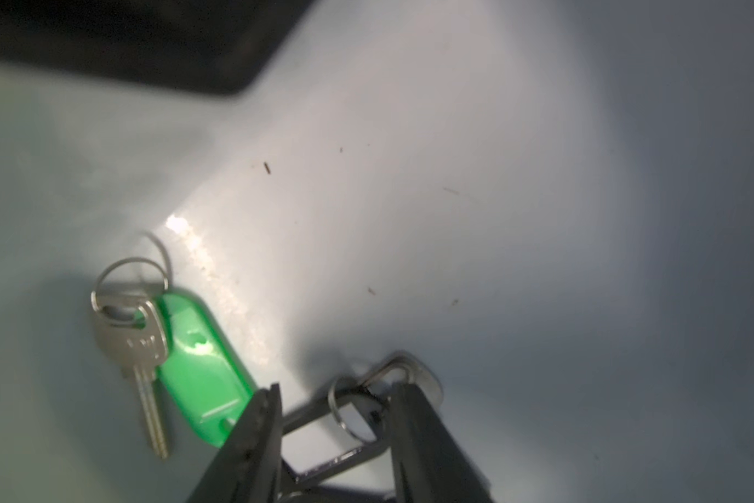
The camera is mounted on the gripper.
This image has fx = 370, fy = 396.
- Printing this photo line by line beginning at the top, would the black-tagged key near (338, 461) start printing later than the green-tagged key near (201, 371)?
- yes
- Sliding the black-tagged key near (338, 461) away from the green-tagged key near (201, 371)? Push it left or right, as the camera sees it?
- right
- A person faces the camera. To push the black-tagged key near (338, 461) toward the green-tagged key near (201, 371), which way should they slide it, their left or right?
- right
